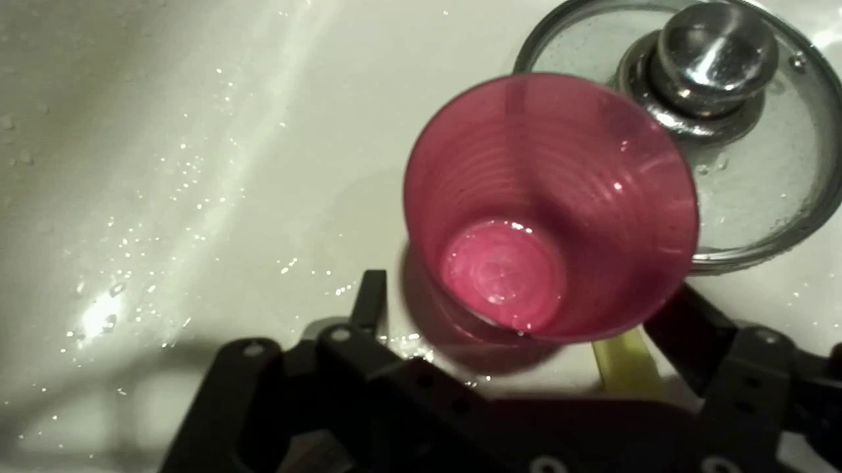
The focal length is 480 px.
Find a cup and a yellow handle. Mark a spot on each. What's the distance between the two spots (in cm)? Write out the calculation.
Cup: at (503, 278), depth: about 19.7 cm
Yellow handle: at (628, 365), depth: about 18.9 cm
Gap in the image plane: about 5.8 cm
Depth gap = 19.7 - 18.9 = 0.8 cm
Distance = sqrt(gap in the image plane^2 + depth gap^2) = sqrt(5.8^2 + 0.8^2) = 5.9 cm
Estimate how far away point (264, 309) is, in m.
0.19
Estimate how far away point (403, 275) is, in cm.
20.1
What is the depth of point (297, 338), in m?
0.19
